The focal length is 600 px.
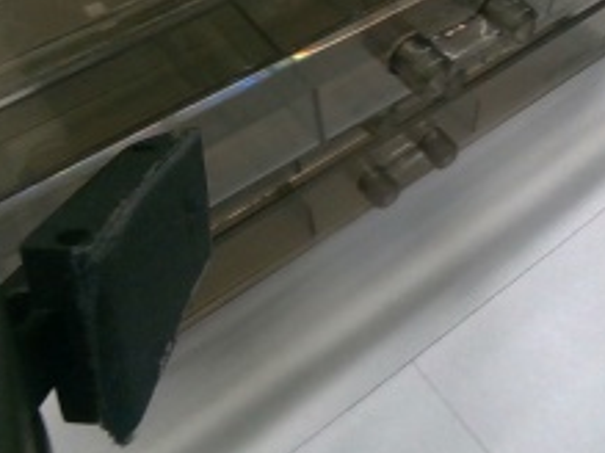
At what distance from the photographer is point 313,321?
0.190m

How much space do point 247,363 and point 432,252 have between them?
6.9 centimetres

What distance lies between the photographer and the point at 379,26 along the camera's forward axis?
0.120m

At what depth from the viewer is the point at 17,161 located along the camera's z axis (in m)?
0.116

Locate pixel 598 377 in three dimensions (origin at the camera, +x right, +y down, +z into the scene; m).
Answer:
(0.088, 0.045, 0.168)

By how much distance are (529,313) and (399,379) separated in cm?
4.6

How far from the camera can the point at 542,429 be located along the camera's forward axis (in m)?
0.164

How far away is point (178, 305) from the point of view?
95mm

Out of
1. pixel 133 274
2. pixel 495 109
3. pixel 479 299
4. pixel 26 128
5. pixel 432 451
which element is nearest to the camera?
pixel 133 274

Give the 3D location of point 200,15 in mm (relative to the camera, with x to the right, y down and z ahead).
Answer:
(-20, -42, 121)

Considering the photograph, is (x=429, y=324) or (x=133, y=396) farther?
(x=429, y=324)

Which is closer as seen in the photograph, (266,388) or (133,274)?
(133,274)

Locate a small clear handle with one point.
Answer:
[454, 31]

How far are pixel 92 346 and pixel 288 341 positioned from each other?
0.377 ft

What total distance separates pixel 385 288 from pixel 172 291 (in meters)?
0.110

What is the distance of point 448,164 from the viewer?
19.5 cm

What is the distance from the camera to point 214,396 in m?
0.182

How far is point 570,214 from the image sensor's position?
7.74 inches
